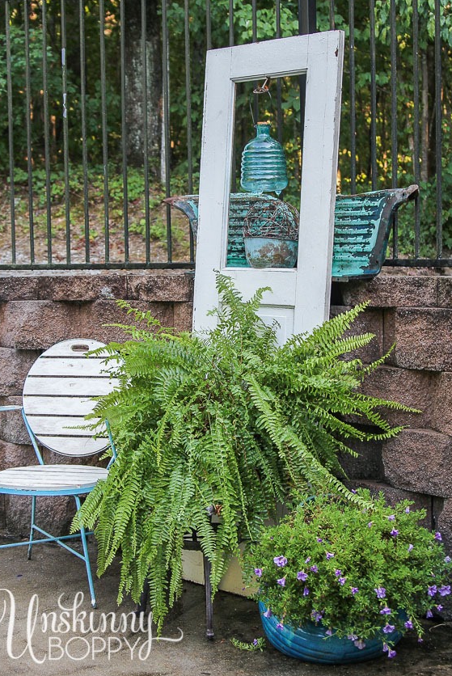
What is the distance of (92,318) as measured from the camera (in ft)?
13.3

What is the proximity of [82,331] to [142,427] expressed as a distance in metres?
1.18

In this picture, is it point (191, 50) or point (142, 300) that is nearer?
point (142, 300)

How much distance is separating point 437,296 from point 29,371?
84.2 inches

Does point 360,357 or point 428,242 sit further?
point 428,242

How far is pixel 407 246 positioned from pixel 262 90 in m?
4.07

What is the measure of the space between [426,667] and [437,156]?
2146 millimetres

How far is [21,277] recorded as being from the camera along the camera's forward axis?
414 centimetres

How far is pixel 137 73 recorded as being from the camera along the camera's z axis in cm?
858

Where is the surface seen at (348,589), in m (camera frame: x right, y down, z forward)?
(0.41, 0.84, 2.53)

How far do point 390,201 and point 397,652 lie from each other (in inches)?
72.7

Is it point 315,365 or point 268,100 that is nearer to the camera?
point 315,365

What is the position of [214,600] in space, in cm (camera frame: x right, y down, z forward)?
(-5, 117, 339)

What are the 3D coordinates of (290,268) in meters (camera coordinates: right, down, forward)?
(0.28, -0.30, 3.32)

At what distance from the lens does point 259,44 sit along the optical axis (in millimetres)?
3388

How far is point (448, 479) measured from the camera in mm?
3070

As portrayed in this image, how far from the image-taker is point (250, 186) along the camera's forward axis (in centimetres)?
357

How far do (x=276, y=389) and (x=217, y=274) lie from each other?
2.27 ft

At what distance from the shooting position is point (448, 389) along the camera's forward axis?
10.1 feet

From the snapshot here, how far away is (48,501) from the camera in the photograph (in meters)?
4.14

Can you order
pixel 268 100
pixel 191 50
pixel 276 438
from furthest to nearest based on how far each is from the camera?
pixel 191 50 → pixel 268 100 → pixel 276 438

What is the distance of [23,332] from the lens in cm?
414

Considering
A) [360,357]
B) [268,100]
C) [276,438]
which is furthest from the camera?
[268,100]
